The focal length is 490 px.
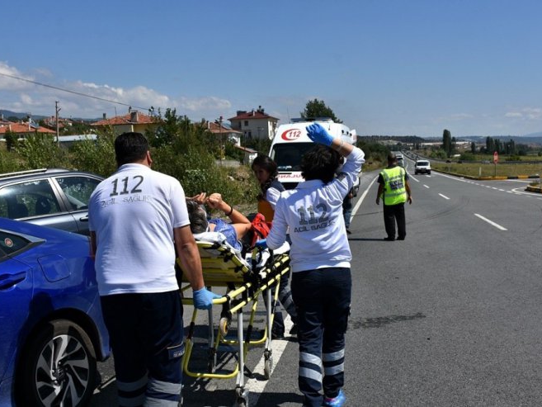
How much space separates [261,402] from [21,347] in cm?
171

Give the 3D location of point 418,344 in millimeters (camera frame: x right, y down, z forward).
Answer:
(1411, 1348, 4657)

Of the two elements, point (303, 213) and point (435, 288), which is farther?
point (435, 288)

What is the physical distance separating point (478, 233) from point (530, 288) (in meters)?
4.95

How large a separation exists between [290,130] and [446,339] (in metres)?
13.4

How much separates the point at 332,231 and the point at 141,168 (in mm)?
1391

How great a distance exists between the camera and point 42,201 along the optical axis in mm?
6595

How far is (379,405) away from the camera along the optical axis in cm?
352

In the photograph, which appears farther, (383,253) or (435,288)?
(383,253)

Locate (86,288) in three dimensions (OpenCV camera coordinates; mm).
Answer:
(-1344, 618, 3529)

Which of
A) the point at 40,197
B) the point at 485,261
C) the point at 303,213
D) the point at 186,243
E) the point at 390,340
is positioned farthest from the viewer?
the point at 485,261

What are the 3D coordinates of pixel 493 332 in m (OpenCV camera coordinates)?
(2.24, 1.29, 4.90)

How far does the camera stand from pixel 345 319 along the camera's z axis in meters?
3.47

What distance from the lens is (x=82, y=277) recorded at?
11.6 feet

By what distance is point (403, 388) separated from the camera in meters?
3.76

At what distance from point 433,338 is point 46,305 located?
3.54 meters

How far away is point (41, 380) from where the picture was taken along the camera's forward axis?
10.3ft

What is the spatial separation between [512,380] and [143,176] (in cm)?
320

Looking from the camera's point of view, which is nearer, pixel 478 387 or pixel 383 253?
pixel 478 387

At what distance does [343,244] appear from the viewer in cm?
347

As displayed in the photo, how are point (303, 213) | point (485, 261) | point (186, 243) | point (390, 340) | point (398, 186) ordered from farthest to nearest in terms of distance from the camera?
point (398, 186) > point (485, 261) > point (390, 340) > point (303, 213) > point (186, 243)

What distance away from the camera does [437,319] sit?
5382 mm

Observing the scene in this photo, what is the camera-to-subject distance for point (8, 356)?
288cm
